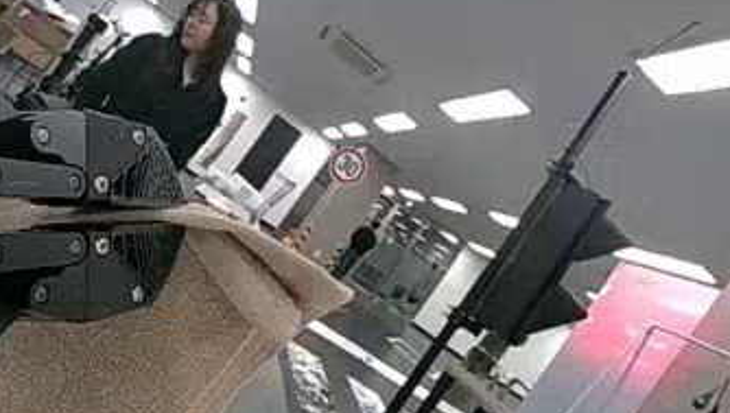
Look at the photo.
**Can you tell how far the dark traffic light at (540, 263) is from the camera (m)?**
1.98 m.

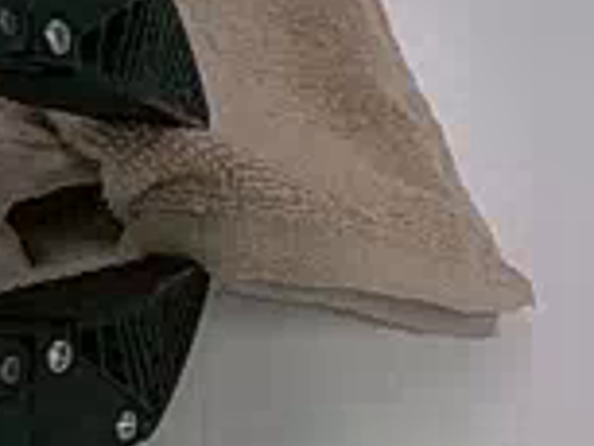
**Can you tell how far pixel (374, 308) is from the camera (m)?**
0.27 m.

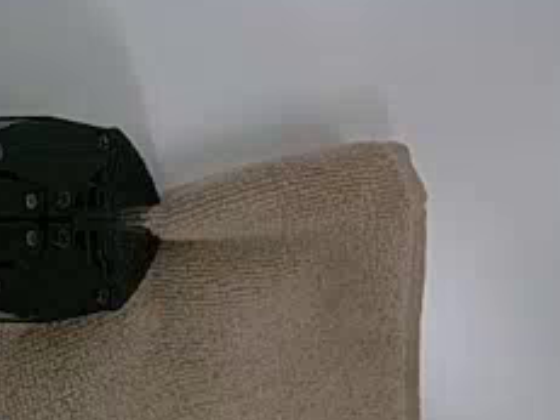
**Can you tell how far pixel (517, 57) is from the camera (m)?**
0.30 m.

